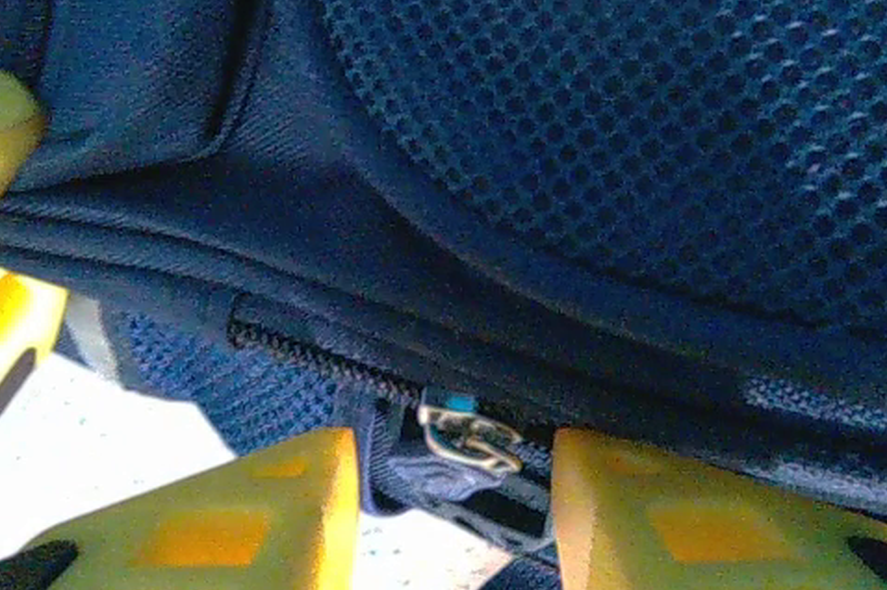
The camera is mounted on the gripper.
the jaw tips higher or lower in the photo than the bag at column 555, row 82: lower
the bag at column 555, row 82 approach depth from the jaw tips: 0.4 inches
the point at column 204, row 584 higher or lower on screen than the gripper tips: lower
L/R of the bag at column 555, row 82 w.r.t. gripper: right
